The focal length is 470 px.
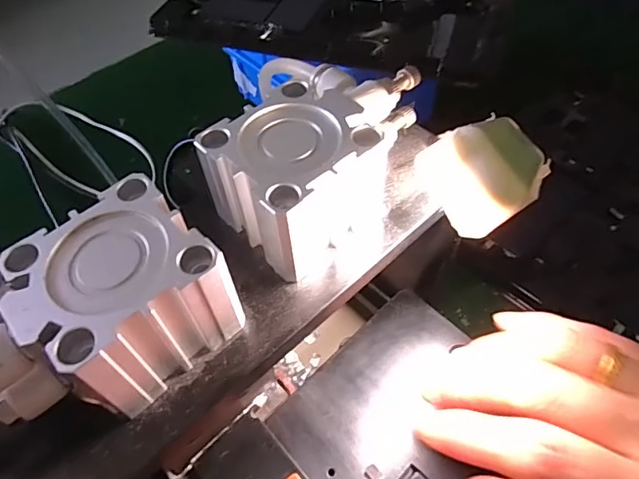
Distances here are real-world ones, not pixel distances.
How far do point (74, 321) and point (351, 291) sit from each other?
0.083 metres

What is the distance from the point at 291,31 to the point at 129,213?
28.6cm

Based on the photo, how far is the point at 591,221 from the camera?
400 mm

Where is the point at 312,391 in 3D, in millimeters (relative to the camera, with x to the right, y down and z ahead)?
(-4, 74, 238)

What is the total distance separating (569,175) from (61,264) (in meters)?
0.428

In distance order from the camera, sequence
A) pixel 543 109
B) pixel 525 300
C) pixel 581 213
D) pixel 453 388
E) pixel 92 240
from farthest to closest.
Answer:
pixel 543 109 → pixel 581 213 → pixel 525 300 → pixel 453 388 → pixel 92 240

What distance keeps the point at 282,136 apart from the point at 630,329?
31.4cm

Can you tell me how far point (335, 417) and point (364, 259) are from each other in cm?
10.2

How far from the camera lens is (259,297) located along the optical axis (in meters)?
0.159

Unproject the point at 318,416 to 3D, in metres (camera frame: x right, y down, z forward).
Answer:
(-0.001, 0.083, 0.231)

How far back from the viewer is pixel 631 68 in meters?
0.487

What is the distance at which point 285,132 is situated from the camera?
5.90 inches

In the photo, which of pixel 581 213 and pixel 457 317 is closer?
pixel 457 317

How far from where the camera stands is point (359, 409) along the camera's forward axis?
0.232 metres

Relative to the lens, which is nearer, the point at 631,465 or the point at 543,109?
the point at 631,465

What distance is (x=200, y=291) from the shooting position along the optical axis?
0.408 ft

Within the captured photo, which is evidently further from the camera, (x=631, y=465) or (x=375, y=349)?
(x=375, y=349)

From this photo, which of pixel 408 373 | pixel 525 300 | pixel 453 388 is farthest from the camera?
pixel 525 300

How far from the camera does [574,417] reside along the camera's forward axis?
0.529ft

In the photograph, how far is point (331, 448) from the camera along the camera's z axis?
0.733 feet

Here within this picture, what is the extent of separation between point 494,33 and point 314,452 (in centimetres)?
31.1

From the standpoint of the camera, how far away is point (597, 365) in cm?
16.9

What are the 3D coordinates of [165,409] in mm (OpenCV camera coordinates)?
(-45, 49, 139)
